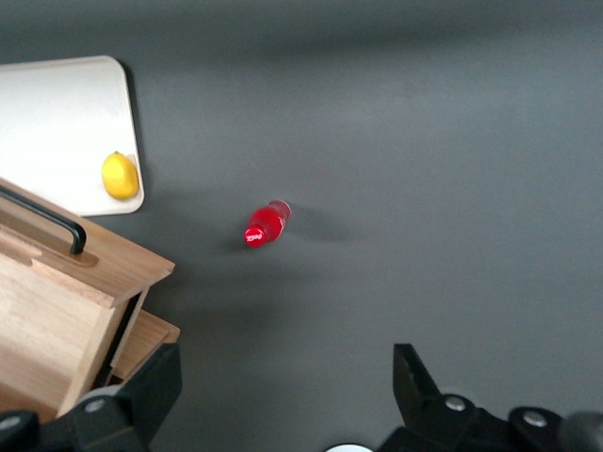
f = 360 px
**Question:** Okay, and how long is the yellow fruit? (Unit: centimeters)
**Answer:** Roughly 8.1 cm.

